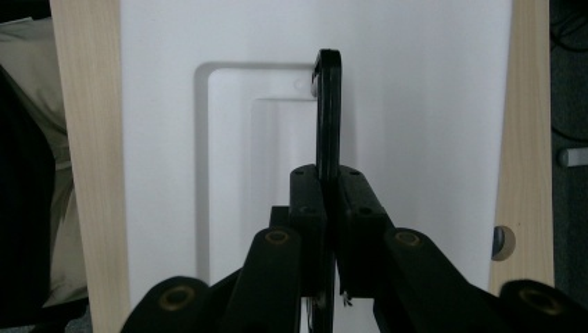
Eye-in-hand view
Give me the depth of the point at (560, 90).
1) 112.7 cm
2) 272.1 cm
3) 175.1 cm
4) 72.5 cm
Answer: 1
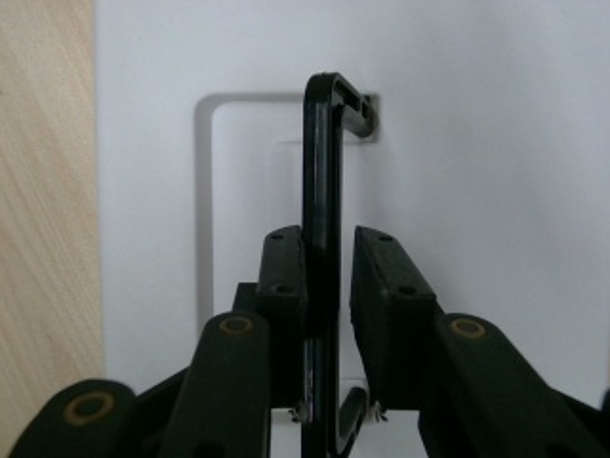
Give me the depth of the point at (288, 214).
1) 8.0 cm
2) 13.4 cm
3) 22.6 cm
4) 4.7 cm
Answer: 2
